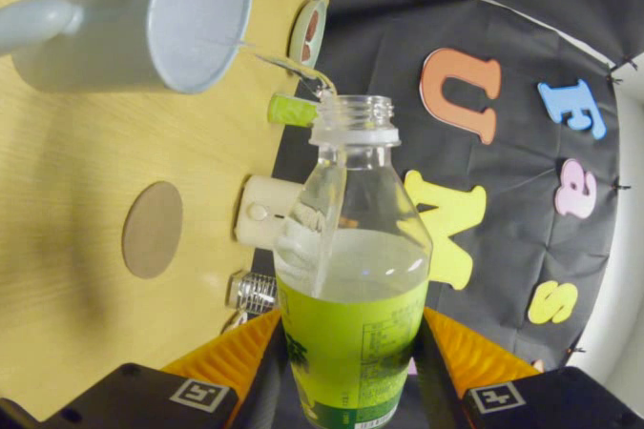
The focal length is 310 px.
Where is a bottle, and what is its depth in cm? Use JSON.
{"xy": [353, 243], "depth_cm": 9.8}
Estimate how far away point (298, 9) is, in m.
0.58
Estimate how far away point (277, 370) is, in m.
0.10
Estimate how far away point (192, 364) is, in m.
0.08
